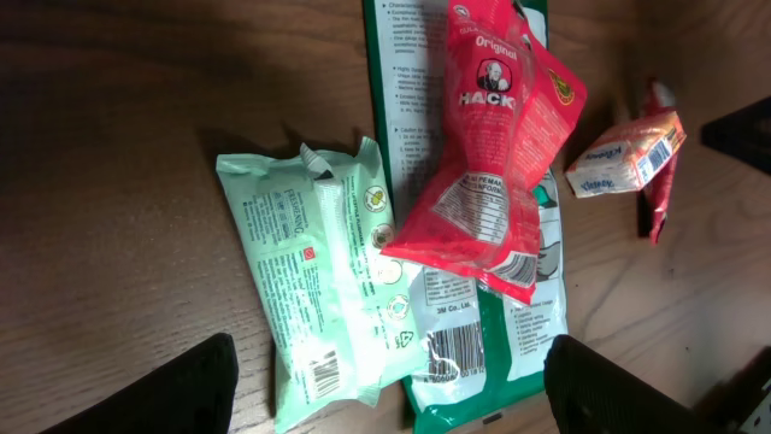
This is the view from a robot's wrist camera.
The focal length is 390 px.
Operator: Where is the packet @ (309,200) relative to my fingertips, in my own frame in inches? Round it. Just the number. Count right and up and forward as positive.
Robot: (-1, 0, 4)
Operator: The gripper tips — how far from the red snack bag @ (515,95) in inches? Round it. Just the number.
Robot: 6
